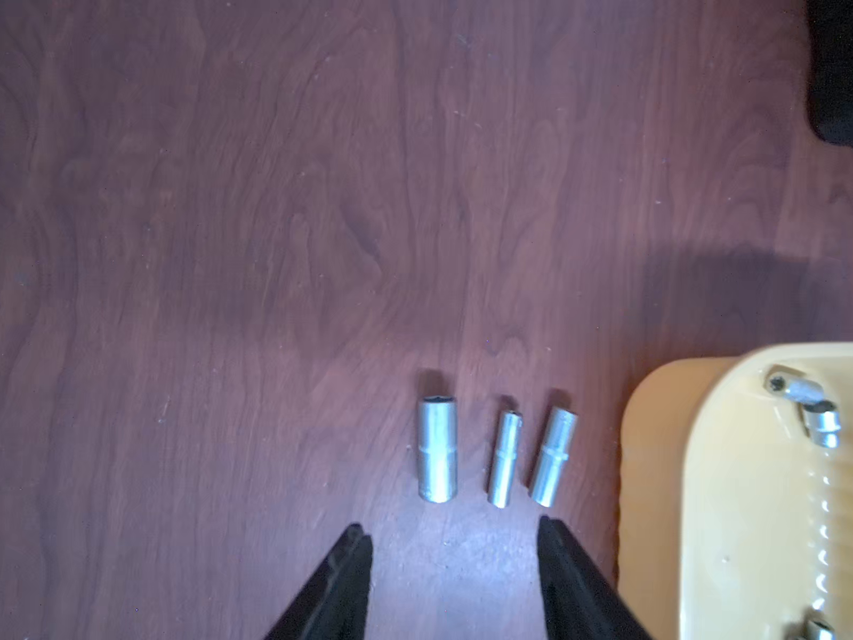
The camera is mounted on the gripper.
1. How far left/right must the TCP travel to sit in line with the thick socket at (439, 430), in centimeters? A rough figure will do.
My estimate is 1 centimeter to the left.
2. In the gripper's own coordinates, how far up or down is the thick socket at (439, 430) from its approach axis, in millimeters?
Go 34 millimeters down.
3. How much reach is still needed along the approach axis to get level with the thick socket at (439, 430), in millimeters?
About 72 millimeters.
